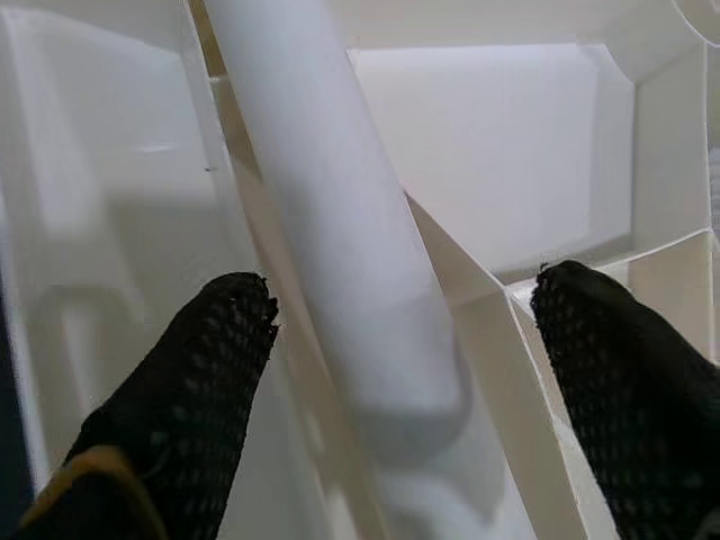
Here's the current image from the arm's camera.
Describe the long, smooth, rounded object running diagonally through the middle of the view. It is a white cylindrical rod or tube, possibly a furniture leg.
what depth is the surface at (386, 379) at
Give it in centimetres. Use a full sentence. The depth of the surface at (386, 379) is 9.8 centimeters.
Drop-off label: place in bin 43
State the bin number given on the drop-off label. Bin 43
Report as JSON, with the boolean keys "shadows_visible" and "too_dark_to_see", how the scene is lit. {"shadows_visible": true, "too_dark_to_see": false}
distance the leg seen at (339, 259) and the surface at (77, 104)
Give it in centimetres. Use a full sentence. Between the leg seen at (339, 259) and the surface at (77, 104), the distance is 9.6 centimeters.
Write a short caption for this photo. Gripper above a rod and open compartments
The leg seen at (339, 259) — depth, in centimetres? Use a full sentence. The camera sees the leg seen at (339, 259) at a depth of 10.4 centimeters.
